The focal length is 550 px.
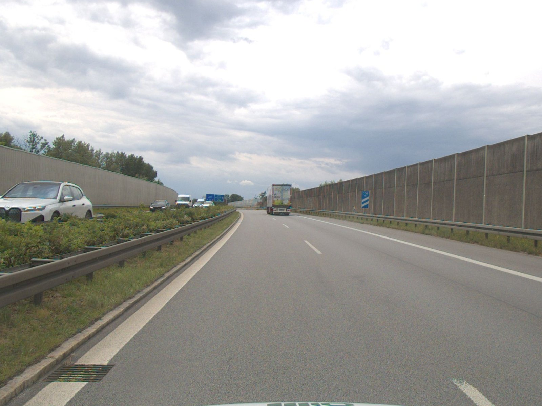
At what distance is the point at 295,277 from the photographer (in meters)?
11.3

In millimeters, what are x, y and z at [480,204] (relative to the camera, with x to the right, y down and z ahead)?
(10358, 80, 26854)

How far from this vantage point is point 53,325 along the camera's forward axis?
6.14 meters

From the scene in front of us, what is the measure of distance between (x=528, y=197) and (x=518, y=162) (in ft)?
5.65

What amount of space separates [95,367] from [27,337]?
0.91 meters

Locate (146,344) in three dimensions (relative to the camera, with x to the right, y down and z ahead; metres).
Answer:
(-1.34, 1.46, 5.94)

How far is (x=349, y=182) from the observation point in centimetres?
6359

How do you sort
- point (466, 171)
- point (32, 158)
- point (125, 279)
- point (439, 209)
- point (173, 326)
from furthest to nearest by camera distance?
point (32, 158) → point (439, 209) → point (466, 171) → point (125, 279) → point (173, 326)

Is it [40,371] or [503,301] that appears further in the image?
[503,301]

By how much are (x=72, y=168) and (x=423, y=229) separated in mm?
34590

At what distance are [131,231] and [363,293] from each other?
5704 millimetres

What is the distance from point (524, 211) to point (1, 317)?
21144 mm

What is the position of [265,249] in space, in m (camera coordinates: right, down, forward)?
(-0.19, 1.48, 18.31)

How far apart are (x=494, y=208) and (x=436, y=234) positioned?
3175mm

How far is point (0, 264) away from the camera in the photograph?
6.09 meters

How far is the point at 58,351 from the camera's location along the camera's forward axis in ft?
17.7

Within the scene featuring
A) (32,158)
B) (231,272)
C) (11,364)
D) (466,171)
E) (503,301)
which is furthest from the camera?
(32,158)

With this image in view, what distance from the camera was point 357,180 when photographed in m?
59.3

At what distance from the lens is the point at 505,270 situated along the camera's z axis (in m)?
12.6

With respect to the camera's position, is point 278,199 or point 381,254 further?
point 278,199

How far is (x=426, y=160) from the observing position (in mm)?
35727

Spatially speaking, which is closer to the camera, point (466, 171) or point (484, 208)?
point (484, 208)

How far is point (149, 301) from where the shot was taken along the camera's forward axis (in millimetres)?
8518
